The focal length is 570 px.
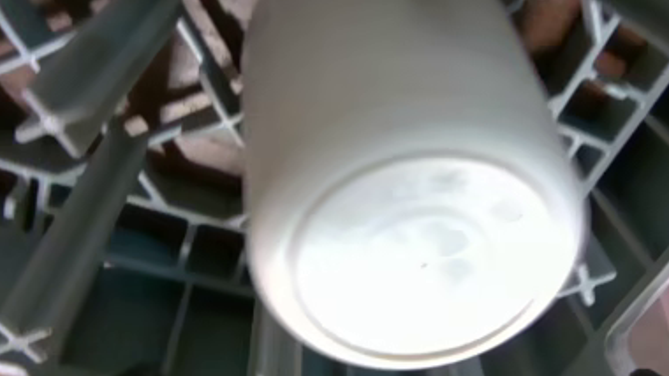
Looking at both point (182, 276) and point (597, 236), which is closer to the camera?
point (597, 236)

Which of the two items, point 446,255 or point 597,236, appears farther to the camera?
point 597,236

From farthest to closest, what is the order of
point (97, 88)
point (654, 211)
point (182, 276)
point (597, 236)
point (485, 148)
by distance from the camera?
point (182, 276)
point (597, 236)
point (654, 211)
point (97, 88)
point (485, 148)

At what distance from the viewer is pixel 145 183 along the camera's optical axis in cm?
19.2

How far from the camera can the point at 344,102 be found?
3.57 inches

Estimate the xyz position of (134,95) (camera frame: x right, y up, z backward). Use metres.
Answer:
(-0.064, 0.030, -0.192)

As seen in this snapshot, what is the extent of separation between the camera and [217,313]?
215 mm

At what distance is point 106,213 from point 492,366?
0.512 ft

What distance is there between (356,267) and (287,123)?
27 mm

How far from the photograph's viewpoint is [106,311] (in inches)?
7.74

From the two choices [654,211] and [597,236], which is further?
[597,236]

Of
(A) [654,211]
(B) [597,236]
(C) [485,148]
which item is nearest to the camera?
(C) [485,148]

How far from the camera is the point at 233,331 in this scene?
0.211 metres

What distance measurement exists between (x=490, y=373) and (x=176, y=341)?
4.78 inches

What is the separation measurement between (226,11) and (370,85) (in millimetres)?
101

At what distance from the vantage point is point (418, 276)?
9.5cm

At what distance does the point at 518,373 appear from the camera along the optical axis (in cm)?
21.1

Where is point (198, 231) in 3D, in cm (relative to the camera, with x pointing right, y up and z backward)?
(-4.9, -1.6, -21.3)

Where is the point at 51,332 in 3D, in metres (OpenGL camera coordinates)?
(-0.059, -0.031, -0.127)

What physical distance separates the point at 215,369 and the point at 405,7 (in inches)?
5.48

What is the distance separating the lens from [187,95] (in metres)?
0.192

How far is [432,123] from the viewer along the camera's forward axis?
8.3 centimetres

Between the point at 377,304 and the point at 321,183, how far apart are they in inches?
1.01
